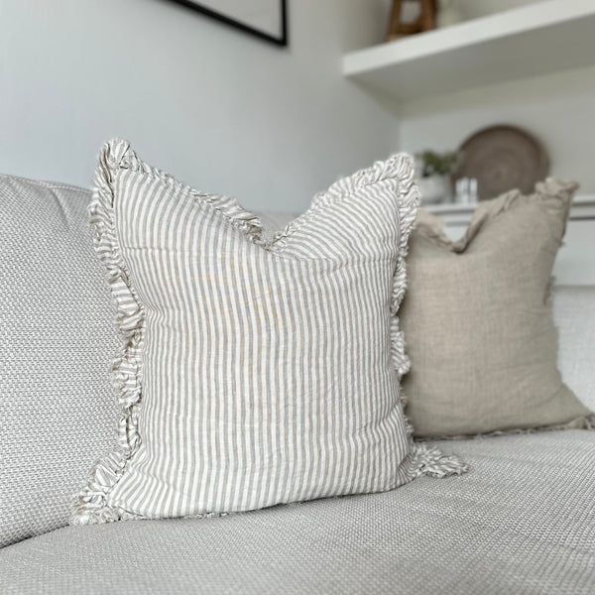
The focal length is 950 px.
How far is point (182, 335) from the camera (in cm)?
138.0
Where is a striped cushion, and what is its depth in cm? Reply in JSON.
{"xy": [252, 346], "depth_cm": 136.4}
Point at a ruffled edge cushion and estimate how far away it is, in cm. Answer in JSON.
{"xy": [252, 228], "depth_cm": 151.4}
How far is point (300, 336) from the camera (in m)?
1.388
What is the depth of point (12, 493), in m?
1.368
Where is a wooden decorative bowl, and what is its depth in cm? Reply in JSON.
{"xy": [503, 161], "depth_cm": 293.0}
